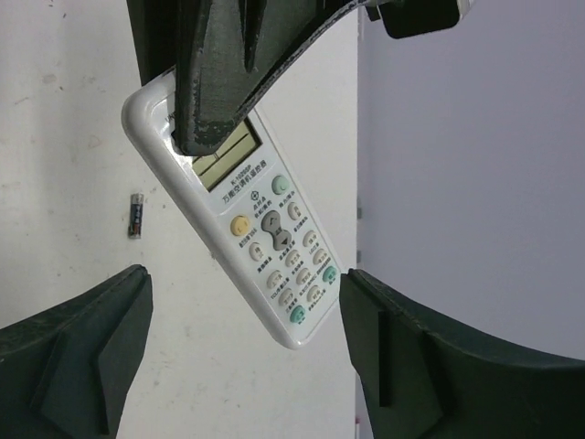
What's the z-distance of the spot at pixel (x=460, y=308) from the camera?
roughly 743 mm
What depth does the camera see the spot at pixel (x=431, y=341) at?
roughly 77 mm
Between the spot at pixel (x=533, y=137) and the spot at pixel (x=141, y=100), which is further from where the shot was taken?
the spot at pixel (x=533, y=137)
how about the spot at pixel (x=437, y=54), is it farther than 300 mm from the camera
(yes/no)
yes
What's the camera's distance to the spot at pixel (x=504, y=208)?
roughly 698 mm
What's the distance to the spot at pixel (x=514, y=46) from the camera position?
roughly 685 mm
